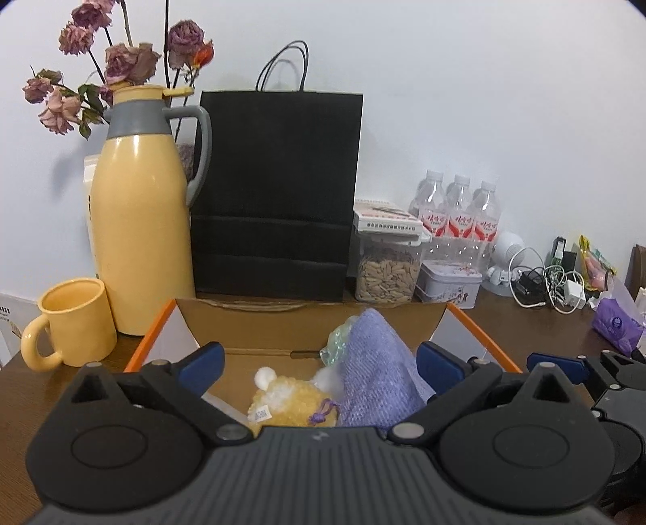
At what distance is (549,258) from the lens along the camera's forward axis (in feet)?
2.026

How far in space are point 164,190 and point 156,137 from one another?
67 mm

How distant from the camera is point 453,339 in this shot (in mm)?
324

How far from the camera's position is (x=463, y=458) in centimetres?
4.7

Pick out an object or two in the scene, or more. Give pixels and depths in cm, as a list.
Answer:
- box (460, 335): 31.3 cm

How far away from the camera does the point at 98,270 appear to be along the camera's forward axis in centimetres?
31.5

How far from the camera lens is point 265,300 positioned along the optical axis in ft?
1.564

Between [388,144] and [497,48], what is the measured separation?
1.211 ft

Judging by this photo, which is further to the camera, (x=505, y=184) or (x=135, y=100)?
(x=505, y=184)

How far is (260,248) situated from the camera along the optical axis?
46.4 cm

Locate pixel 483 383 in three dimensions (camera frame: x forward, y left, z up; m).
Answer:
(0.078, -0.050, -0.035)

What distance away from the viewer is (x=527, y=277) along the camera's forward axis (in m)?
0.572

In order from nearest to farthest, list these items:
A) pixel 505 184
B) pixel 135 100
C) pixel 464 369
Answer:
pixel 464 369
pixel 135 100
pixel 505 184

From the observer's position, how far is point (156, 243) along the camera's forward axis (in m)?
0.319

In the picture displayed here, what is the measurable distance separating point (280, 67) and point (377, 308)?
0.453 meters

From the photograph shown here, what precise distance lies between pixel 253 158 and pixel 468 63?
0.481 meters

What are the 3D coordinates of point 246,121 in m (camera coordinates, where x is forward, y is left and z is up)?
(0.406, 0.112, 0.222)

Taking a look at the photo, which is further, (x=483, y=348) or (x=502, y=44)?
(x=502, y=44)
